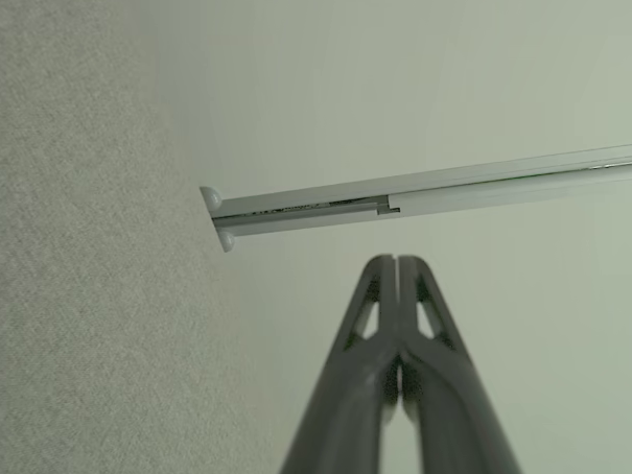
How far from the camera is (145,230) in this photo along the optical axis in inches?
11.28

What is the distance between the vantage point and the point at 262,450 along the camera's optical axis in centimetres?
40.7

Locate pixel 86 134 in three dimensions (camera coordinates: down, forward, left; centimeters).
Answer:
(-4.6, 24.8, 10.2)

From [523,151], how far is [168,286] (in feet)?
1.78

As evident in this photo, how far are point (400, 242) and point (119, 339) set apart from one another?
58.2 cm

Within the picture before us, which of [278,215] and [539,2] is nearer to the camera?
[539,2]

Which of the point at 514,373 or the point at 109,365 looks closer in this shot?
the point at 109,365

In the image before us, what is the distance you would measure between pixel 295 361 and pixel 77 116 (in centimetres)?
78.5

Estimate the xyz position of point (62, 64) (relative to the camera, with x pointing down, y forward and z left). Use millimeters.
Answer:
(-75, 237, 109)

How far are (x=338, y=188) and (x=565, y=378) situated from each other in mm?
553

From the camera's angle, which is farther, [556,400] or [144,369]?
[556,400]

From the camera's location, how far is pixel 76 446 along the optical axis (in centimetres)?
22.0

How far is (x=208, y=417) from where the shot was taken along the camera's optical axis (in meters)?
0.33

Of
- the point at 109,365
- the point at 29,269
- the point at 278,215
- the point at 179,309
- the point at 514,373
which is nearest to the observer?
the point at 29,269

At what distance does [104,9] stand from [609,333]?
0.87 meters

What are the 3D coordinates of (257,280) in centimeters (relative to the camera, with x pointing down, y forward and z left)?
(7.0, 87.0, 9.1)

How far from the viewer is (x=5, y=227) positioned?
198 mm

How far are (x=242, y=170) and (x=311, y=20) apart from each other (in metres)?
0.24

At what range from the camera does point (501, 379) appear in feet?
3.01

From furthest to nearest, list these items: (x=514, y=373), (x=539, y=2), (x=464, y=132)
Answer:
(x=514, y=373) > (x=464, y=132) > (x=539, y=2)

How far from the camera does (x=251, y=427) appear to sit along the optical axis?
39.3 centimetres

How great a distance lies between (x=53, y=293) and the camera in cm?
21.7

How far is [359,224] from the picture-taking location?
789mm
